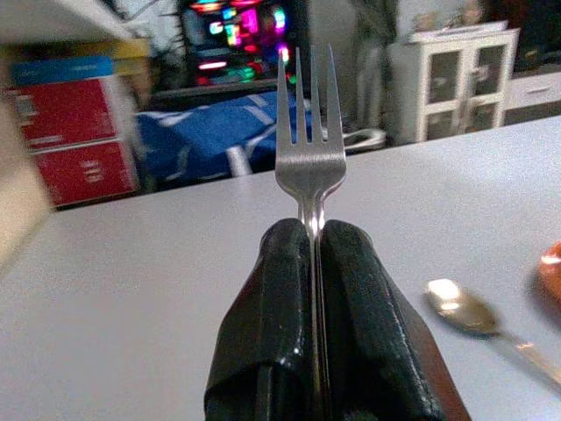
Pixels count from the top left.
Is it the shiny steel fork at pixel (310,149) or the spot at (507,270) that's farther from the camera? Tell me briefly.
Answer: The spot at (507,270) is farther.
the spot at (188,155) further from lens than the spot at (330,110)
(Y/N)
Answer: Y
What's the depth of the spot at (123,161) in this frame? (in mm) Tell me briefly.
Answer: About 664 mm from the camera.
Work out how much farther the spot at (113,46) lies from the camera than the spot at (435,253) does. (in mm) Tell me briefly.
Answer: The spot at (113,46) is 355 mm farther back.
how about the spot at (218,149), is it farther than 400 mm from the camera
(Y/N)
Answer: Y
